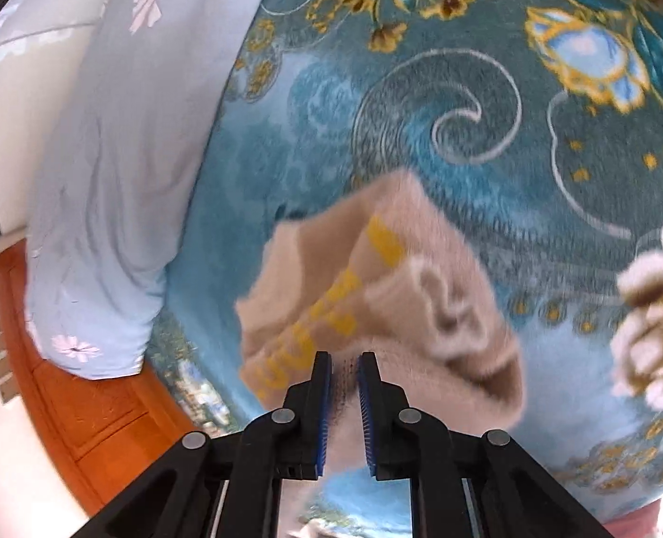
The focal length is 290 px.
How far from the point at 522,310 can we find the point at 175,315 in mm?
605

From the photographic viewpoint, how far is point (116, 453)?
2.034ft

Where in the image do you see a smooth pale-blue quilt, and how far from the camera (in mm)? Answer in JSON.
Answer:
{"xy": [97, 197], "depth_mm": 431}

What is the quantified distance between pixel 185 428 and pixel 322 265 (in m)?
0.96

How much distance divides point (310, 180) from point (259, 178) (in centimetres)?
6.7

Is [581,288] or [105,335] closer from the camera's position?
[581,288]

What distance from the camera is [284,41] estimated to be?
0.21m

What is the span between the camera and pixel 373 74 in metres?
0.18

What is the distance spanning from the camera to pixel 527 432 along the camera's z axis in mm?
186

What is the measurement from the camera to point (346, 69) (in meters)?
0.19

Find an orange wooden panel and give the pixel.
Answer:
[93, 404]

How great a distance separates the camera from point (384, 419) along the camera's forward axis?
0.07 meters

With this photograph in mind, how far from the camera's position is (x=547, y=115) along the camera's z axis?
0.407 feet

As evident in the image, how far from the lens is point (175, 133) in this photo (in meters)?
0.30

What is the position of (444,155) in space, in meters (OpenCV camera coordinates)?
(0.076, -0.078, 0.178)

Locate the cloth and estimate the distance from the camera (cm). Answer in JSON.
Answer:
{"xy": [381, 291], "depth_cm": 17.4}

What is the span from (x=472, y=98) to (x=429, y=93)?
0.102 ft

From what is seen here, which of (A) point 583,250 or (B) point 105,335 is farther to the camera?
(B) point 105,335

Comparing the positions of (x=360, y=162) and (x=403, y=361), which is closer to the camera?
(x=403, y=361)

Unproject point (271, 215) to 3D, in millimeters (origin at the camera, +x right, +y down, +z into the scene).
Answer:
(-62, -55, 295)
